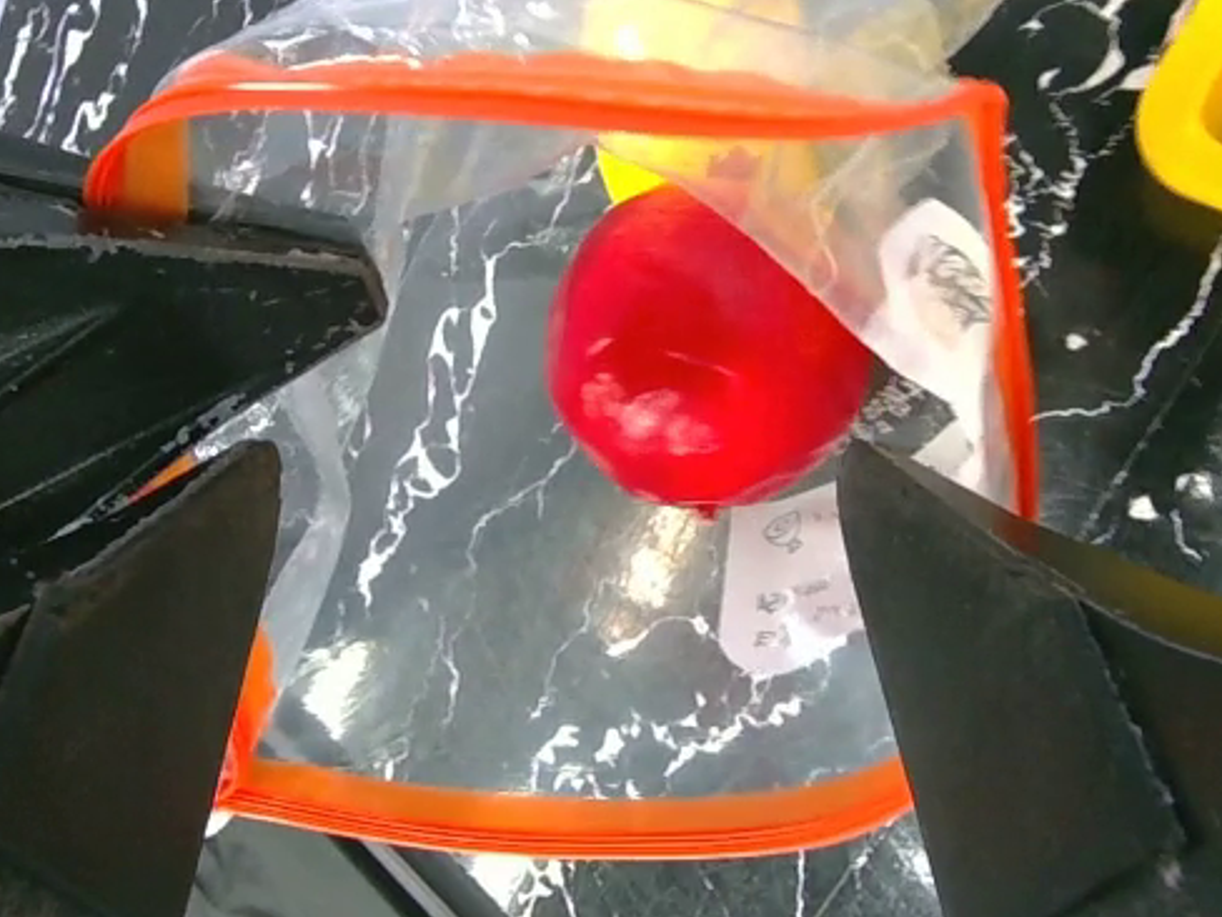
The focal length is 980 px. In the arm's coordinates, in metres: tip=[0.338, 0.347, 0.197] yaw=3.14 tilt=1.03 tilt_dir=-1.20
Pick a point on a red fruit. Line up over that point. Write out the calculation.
Red fruit: at (704, 377)
Spot straight below the gripper: (725, 442)
Error right in the image ≈ -0.002 m
Error up in the image ≈ 0.014 m
Image right, in the arm's axes = (cos(yaw), sin(yaw)) = (cos(3.14), sin(3.14)) = (-1.000, 0.002)
Image up, in the arm's axes = (-sin(yaw), cos(yaw)) = (-0.002, -1.000)
Move = error right × image right + error up × image up = -0.002 × (-1.000, 0.002) + 0.014 × (-0.002, -1.000) = (0.002, -0.014) m
Goal = tip + move = (0.338, 0.347) + (0.002, -0.014) = (0.340, 0.333) m
Distance to move = √(0.002² + (-0.014)²) = 0.014 m
Lined up before the move (within 0.02 m)? 0.014 < 0.02, so yes
